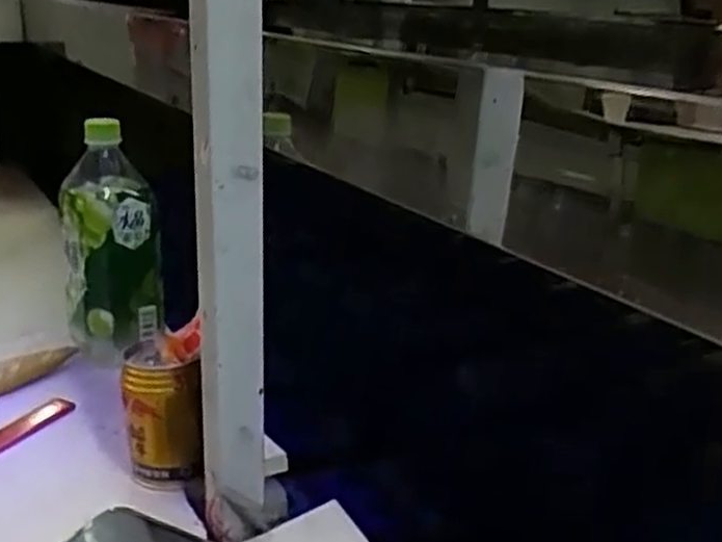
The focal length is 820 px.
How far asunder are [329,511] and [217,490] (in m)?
0.077

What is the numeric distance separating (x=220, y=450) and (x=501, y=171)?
248mm

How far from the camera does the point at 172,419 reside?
1.802ft

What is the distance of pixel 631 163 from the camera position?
1.110 m

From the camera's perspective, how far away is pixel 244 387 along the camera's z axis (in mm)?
489

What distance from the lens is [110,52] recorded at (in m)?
1.362

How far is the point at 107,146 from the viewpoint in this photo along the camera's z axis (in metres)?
0.701

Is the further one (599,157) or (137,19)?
(599,157)

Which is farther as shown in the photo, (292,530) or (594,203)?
(594,203)

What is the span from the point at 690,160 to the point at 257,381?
71.1 cm

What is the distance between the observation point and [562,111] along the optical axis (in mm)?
1148

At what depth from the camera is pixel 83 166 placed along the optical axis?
0.723 metres

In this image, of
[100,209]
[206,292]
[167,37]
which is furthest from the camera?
[167,37]

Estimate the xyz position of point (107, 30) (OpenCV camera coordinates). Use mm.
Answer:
(-409, -387, 1324)

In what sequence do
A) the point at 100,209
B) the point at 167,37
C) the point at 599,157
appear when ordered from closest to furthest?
the point at 100,209
the point at 167,37
the point at 599,157

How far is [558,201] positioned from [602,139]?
0.466 ft

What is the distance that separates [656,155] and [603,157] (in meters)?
0.128

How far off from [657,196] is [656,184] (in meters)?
0.026

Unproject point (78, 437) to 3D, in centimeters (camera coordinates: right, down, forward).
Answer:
(-22.1, 13.0, 63.5)

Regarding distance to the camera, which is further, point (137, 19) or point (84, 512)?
point (137, 19)

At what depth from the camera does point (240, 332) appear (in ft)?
1.552

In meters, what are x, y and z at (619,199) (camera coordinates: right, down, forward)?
(0.366, -0.101, 1.185)

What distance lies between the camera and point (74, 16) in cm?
136.9
